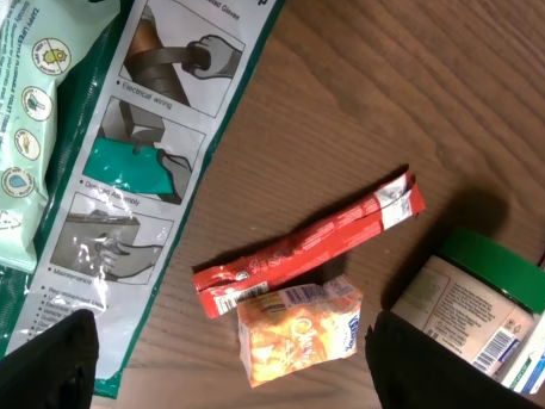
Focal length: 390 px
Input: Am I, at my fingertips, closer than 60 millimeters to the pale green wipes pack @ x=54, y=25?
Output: No.
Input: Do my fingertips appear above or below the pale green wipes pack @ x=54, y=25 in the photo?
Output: Below.
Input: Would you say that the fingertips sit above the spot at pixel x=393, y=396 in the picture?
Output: Yes.
